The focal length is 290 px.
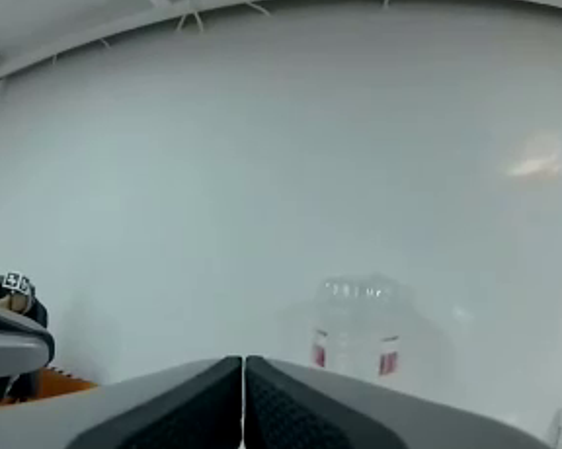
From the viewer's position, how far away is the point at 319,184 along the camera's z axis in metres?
1.152

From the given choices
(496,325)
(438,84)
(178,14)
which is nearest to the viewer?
(496,325)

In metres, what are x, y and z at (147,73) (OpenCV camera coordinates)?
(-0.728, -0.847, 1.422)

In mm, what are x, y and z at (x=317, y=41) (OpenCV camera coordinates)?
(185, -860, 1265)

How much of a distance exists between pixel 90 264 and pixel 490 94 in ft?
6.604

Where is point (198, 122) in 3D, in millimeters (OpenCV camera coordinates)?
(-384, -485, 1303)

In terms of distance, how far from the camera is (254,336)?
1084 millimetres

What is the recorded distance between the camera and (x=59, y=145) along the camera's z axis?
146.9cm

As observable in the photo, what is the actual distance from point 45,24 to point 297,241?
2.232m

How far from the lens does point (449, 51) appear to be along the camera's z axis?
1.152 metres

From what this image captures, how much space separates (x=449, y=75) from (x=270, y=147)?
0.858 metres

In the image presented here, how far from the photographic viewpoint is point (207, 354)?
1.102 metres

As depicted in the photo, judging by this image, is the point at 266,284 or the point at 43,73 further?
the point at 43,73

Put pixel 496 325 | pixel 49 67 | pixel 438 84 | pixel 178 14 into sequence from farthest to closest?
pixel 49 67 → pixel 178 14 → pixel 438 84 → pixel 496 325

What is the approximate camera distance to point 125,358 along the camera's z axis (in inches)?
45.50

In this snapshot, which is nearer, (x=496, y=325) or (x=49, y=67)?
(x=496, y=325)

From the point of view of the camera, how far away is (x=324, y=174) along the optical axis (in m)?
1.155

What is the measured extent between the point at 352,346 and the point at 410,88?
1053mm

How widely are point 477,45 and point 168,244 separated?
66.42 inches

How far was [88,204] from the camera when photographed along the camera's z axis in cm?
134.5

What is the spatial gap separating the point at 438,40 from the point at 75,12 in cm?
210.9

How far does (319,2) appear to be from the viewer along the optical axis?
130.4 cm

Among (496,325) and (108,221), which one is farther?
(108,221)
